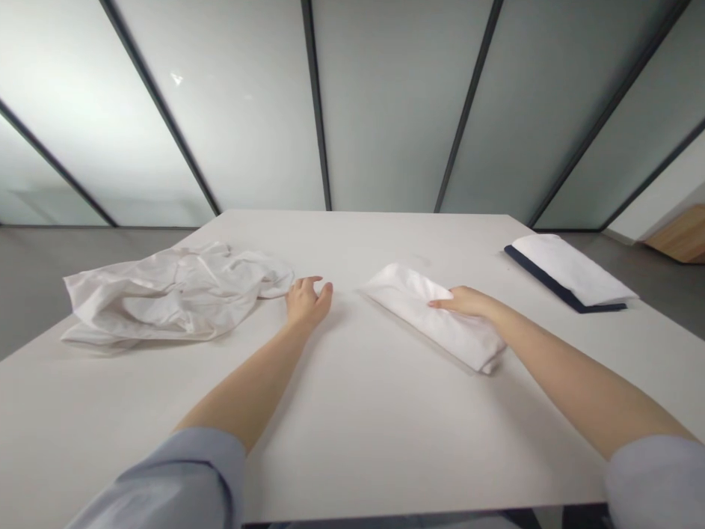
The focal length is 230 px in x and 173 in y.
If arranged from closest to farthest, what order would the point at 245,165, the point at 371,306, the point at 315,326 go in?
the point at 315,326, the point at 371,306, the point at 245,165

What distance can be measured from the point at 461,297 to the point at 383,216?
0.540m

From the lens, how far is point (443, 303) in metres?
0.424

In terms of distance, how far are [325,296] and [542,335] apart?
0.344 metres

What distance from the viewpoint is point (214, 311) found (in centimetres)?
45.6

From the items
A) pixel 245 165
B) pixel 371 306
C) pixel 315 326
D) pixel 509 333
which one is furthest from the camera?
pixel 245 165

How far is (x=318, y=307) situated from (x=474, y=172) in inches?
83.75

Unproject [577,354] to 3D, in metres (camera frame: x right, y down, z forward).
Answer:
(0.282, 0.150, 0.265)

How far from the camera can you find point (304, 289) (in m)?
0.443

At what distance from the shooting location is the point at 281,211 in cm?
89.8

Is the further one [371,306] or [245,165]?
[245,165]

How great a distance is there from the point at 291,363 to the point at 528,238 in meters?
0.706

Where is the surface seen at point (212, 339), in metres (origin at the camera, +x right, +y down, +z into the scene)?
(-0.245, 0.176, 0.433)

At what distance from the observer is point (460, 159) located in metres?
1.792

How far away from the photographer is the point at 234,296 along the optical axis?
1.632ft

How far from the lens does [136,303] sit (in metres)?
0.426

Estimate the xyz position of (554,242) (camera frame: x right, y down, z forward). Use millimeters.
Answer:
(544, -78, 576)

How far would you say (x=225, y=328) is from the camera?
0.441 metres

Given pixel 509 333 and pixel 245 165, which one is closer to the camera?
pixel 509 333

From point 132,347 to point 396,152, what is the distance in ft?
6.519

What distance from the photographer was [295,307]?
427 mm

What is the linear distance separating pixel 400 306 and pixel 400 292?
37 mm
